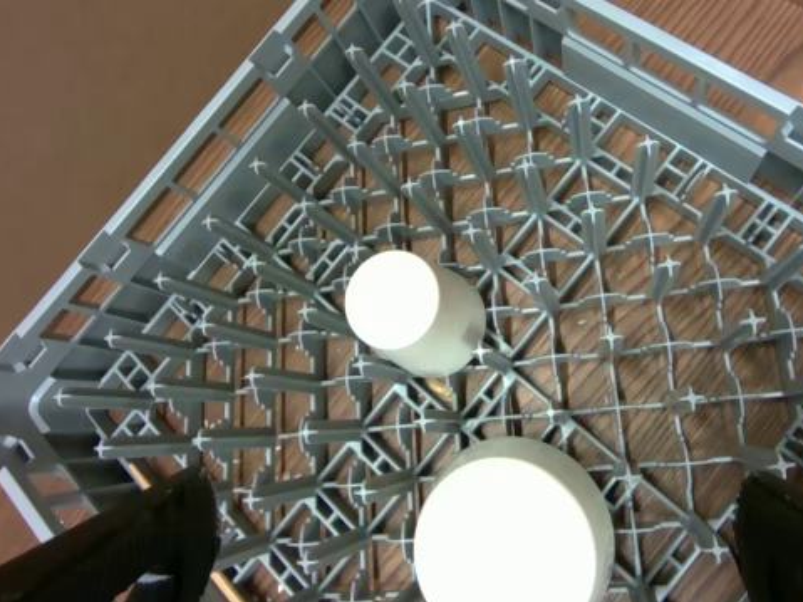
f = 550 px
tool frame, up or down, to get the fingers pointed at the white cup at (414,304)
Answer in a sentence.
It's down.
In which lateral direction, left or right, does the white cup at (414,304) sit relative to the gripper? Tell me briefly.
Left, as far as I can tell.
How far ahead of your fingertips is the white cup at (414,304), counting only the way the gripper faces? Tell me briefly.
About 0.204 m along the axis.
